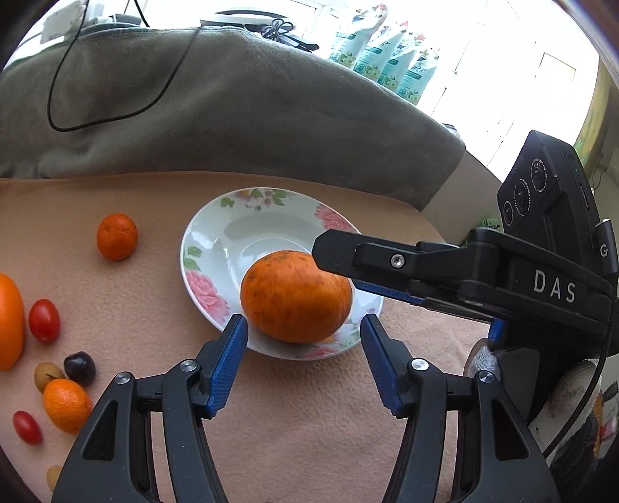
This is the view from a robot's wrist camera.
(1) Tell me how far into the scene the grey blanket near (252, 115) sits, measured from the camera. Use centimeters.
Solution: 22.5 centimeters.
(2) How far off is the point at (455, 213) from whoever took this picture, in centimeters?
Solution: 54.8 centimeters.
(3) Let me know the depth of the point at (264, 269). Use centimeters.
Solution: 12.9 centimeters.
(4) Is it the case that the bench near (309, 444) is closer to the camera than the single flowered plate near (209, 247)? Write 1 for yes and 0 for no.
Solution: 1
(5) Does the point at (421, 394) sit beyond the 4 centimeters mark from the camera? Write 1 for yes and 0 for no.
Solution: 1
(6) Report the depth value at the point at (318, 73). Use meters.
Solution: 0.212 meters.
